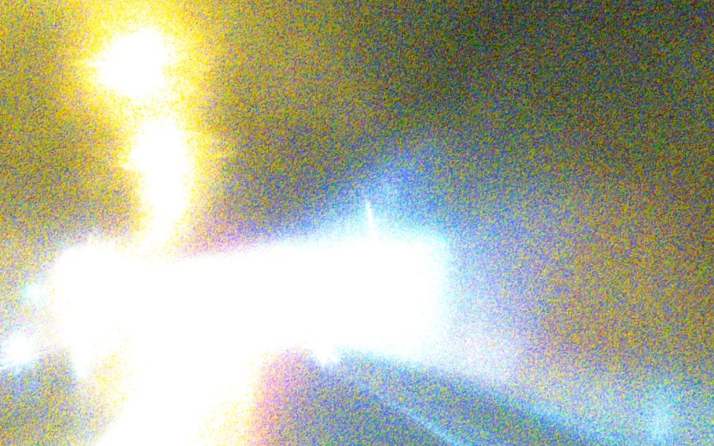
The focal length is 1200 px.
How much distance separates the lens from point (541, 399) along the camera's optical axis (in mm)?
15235

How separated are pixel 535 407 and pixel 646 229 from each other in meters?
3.87

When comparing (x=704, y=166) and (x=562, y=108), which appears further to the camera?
(x=562, y=108)

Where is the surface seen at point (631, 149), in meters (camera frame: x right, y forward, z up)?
(2.77, 12.32, 0.71)

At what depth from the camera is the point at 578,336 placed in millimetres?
14048

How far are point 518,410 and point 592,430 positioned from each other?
2.48 metres

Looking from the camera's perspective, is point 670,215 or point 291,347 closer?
point 670,215

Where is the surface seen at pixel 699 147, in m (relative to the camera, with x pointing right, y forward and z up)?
(3.02, 10.81, 0.63)

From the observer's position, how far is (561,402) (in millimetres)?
14301

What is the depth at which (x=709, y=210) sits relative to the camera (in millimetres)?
10504

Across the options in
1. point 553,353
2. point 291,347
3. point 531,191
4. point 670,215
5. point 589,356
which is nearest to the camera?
point 670,215

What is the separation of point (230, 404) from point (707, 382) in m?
21.5

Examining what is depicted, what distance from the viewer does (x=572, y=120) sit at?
47.3 feet

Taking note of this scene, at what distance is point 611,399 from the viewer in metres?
12.4

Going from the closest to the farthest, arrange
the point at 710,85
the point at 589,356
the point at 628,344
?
the point at 710,85 → the point at 628,344 → the point at 589,356

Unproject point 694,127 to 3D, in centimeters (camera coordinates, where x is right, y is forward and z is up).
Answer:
(297, 1078, 79)

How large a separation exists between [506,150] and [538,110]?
2.13m

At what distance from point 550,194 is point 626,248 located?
8.35 ft

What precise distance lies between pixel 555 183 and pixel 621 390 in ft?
10.1

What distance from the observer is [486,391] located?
1817cm

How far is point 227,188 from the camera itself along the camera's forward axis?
134ft

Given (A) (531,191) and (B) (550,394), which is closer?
(B) (550,394)

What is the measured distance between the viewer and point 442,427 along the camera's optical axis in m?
14.3
